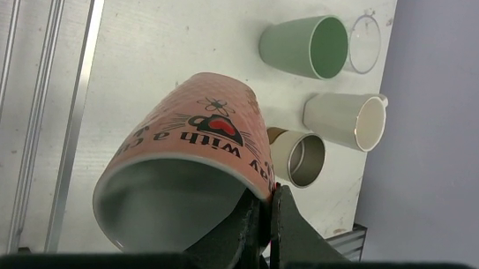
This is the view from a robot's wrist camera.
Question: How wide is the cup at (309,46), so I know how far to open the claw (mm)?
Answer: 68 millimeters.

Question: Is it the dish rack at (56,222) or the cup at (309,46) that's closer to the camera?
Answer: The dish rack.

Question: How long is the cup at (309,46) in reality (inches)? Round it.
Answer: 5 inches.

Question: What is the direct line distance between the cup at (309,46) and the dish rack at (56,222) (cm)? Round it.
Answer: 30 centimeters.

